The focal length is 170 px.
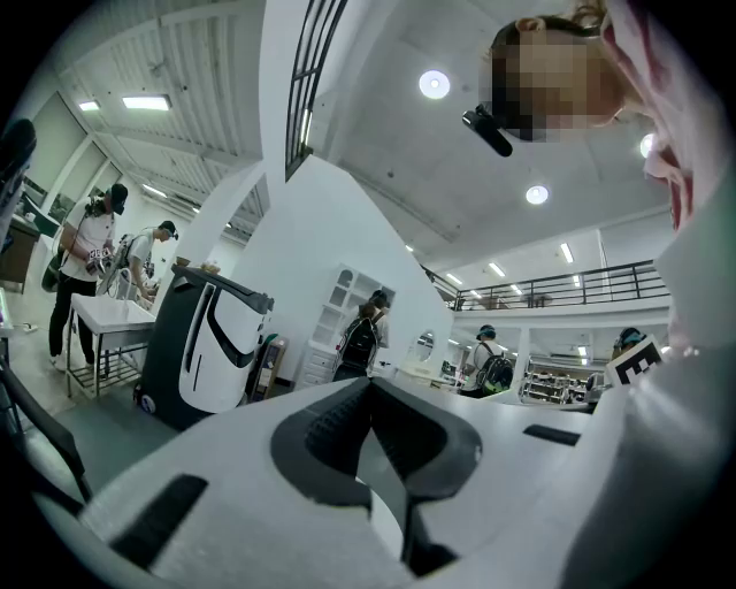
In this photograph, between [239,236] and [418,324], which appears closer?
[418,324]

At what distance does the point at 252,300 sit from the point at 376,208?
102.40 inches

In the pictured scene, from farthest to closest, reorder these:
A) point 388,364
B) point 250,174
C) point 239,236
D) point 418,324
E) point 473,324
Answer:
point 473,324 → point 239,236 → point 418,324 → point 388,364 → point 250,174

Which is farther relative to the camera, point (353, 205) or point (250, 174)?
point (353, 205)

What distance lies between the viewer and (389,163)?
4560mm

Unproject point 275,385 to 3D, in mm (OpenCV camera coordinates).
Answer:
(-1161, 1186, 1880)

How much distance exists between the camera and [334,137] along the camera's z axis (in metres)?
3.190

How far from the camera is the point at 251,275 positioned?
2.010 m

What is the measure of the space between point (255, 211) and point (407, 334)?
3784 mm

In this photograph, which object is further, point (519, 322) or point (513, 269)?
point (513, 269)

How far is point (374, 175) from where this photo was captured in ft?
16.794

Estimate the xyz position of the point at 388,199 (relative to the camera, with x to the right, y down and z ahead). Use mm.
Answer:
(741, -3317, 5715)

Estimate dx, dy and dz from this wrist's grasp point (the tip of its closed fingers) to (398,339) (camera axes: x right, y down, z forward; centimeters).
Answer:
(49.5, 71.8, 260.8)

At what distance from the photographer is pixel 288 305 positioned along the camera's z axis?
2.142 meters

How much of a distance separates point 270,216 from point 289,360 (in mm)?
2023

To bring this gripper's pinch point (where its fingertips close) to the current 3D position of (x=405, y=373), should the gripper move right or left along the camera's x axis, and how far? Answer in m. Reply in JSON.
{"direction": "right", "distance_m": 0.579}

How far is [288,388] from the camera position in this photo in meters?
1.968

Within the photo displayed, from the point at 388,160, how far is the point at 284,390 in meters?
6.038

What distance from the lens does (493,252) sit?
5264 mm

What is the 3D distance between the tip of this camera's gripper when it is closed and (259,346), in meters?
1.969

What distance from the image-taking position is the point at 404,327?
2786mm

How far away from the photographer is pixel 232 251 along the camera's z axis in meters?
3.861

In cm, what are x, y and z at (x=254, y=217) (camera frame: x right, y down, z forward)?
(-239.0, -158.2, 312.8)

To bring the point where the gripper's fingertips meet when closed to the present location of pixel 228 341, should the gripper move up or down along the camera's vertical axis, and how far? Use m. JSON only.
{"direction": "down", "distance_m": 0.231}

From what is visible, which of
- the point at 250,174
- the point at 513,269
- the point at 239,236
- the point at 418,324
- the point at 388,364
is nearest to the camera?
the point at 250,174

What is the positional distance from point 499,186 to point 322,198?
4.932 meters

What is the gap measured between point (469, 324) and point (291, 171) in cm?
577.3
